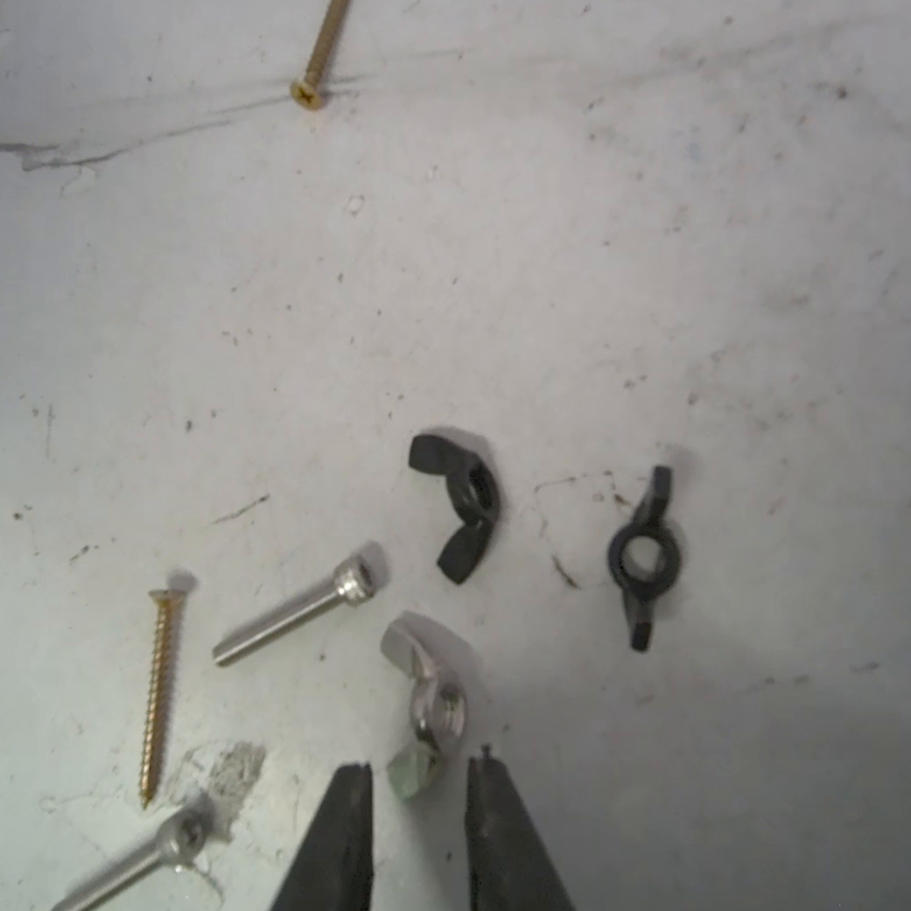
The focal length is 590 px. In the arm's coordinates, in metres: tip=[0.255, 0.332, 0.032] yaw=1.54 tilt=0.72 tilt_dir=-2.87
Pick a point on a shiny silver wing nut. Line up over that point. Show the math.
Shiny silver wing nut: pixel (429, 688)
Going straight down, the gripper lands at: (422, 773)
Gap right in the image ≈ 0.001 m
Gap up in the image ≈ 0.013 m
Image right, in the arm's axes = (cos(yaw), sin(yaw)) = (cos(1.54), sin(1.54)) = (0.031, 1.000)
Image up, in the arm's axes = (-sin(yaw), cos(yaw)) = (-1.000, 0.031)
Move = gap right * image right + gap up * image up = 0.001 * (0.031, 1.000) + 0.013 * (-1.000, 0.031) = (-0.013, 0.001) m
New position = tip + move = (0.255, 0.332) + (-0.013, 0.001) = (0.242, 0.333) m
Distance to move = sqrt((-0.013)^2 + 0.001^2) = 0.013 m
Lined up before moving (within 0.02 m)? 0.013 < 0.02, so yes
